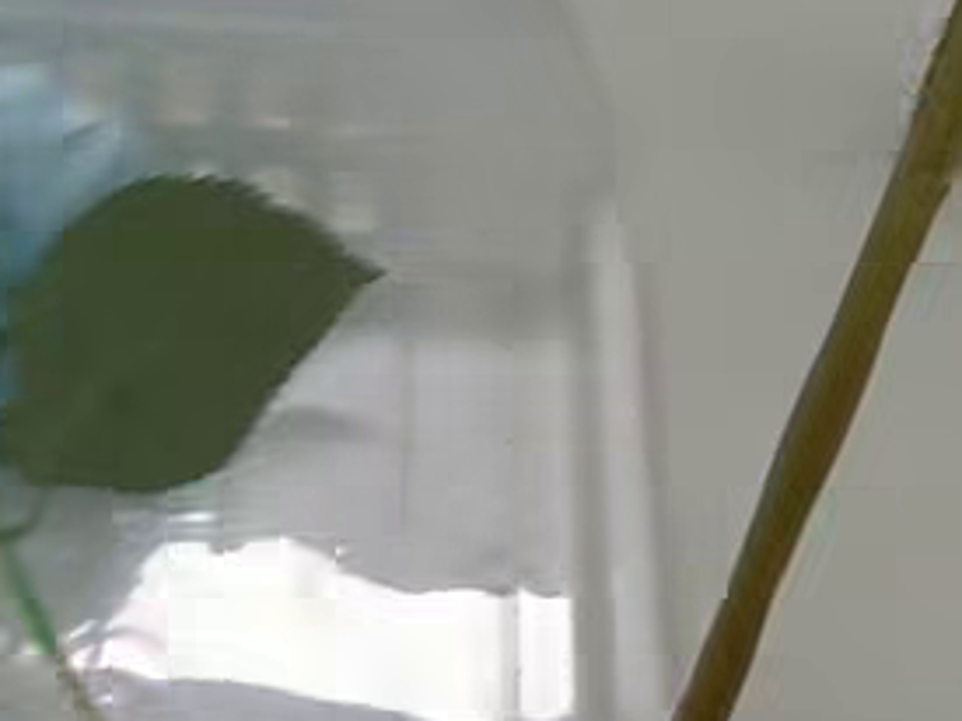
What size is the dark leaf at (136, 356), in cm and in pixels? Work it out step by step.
Real size: about 9.5 cm
Edges: (37, 480), (261, 202)
Size in pixels = sqrt((261 - 37)^2 + (480 - 202)^2) = 357 px
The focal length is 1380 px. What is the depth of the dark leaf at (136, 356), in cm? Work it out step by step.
Distance = focal length * real size / size in pixels = 1380 * 9.5 / 357 = 36.7 cm
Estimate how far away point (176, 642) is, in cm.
38.1
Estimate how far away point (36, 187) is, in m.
0.347
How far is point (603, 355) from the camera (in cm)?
41.9
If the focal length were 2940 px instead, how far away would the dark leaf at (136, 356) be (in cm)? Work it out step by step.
Distance = focal length * real size / size in pixels = 2940 * 9.5 / 357 = 78.2 cm
